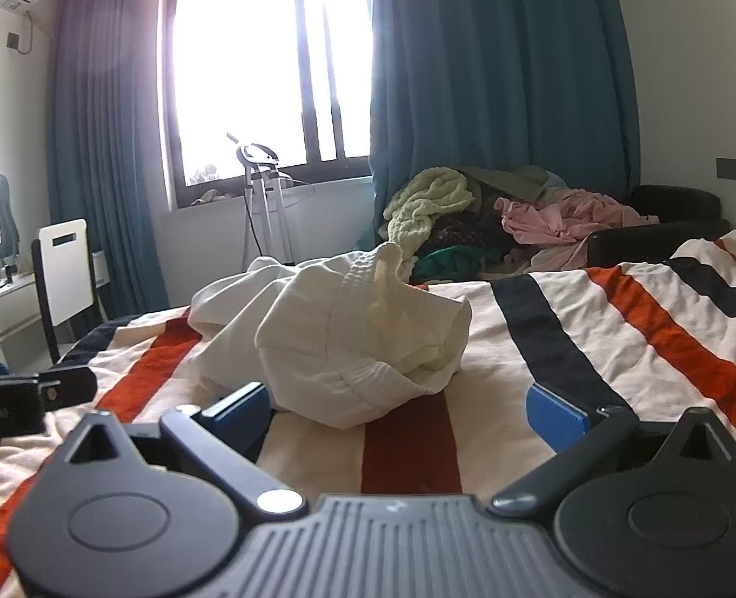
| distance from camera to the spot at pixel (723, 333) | 0.437 meters |
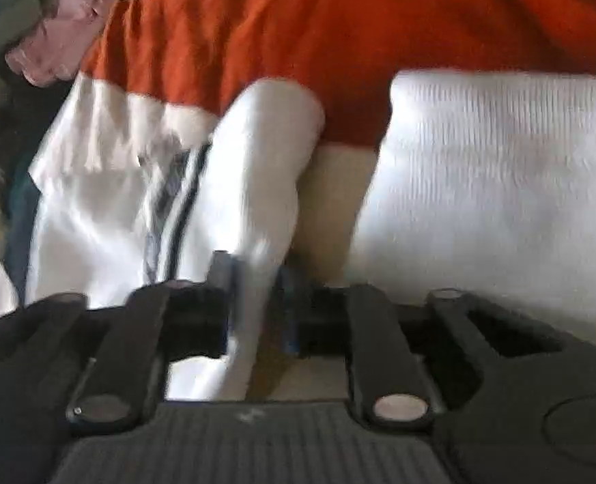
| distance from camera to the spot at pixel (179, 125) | 0.297 meters |
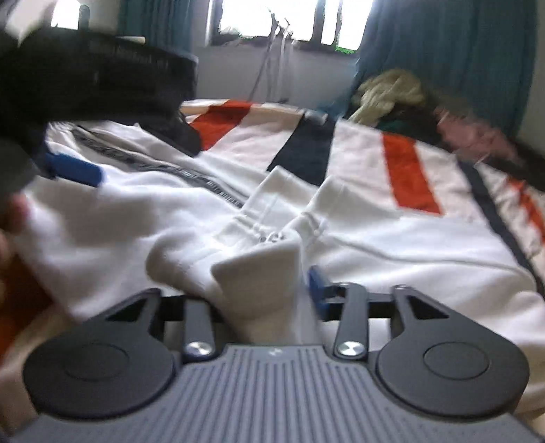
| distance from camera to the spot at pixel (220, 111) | 0.554 meters |
